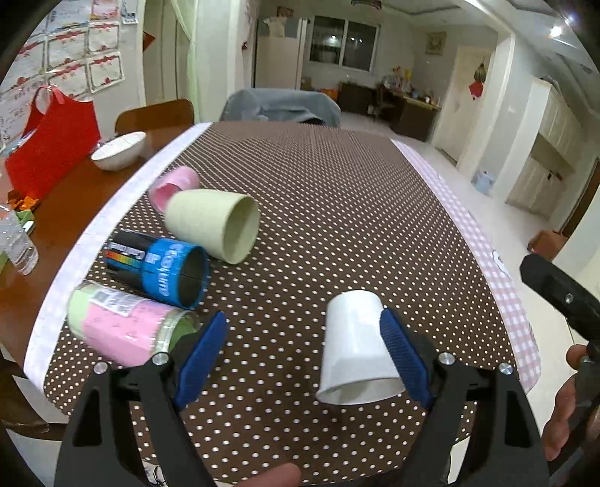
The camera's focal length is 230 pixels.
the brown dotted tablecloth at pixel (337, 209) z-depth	14.2in
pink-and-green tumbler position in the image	(124, 333)
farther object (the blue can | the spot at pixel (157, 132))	the spot at pixel (157, 132)
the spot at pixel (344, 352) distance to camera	6.1in
